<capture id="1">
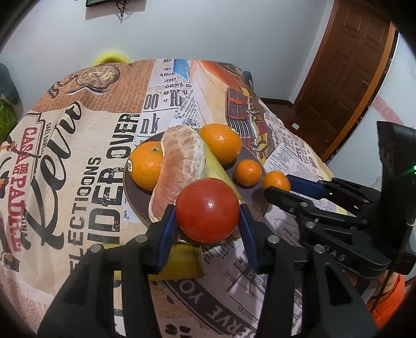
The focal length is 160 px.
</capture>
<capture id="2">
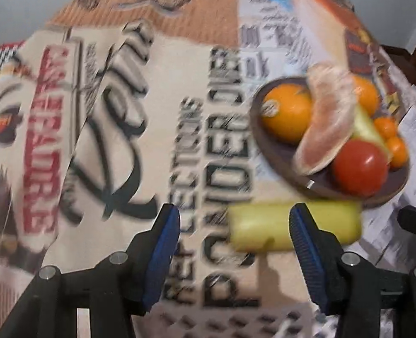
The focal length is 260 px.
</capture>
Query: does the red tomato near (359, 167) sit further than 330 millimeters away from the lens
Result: No.
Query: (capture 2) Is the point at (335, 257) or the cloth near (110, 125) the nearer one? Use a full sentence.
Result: Between the point at (335, 257) and the cloth near (110, 125), the one more in the foreground is the point at (335, 257).
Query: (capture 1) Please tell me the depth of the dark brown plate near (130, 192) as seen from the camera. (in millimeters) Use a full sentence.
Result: Along the camera's viewing axis, the dark brown plate near (130, 192) is 163 millimeters out.
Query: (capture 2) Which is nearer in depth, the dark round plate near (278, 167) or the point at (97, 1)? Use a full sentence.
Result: Looking at the dark round plate near (278, 167) and the point at (97, 1), what sits nearer the lens is the dark round plate near (278, 167).
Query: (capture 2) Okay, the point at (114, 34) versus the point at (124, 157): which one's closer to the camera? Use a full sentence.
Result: Between the point at (114, 34) and the point at (124, 157), the one that comes first in depth is the point at (124, 157).
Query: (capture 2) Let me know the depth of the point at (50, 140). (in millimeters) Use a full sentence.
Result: The distance between the lens and the point at (50, 140) is 210 millimeters.
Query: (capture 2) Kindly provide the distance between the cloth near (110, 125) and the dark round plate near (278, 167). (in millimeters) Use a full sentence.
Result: The distance separating the cloth near (110, 125) and the dark round plate near (278, 167) is roughly 163 millimeters.
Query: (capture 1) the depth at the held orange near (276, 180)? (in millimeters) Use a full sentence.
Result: The held orange near (276, 180) lies at roughly 161 millimeters from the camera.
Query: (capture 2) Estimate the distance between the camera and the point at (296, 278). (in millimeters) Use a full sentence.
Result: The point at (296, 278) appears at a camera distance of 174 millimeters.
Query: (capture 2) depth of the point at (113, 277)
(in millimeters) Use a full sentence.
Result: The z-distance from the camera to the point at (113, 277) is 70 millimeters.
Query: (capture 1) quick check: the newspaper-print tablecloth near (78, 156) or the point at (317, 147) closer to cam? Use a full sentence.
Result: Of the point at (317, 147) and the newspaper-print tablecloth near (78, 156), the one nearer the lens is the newspaper-print tablecloth near (78, 156).
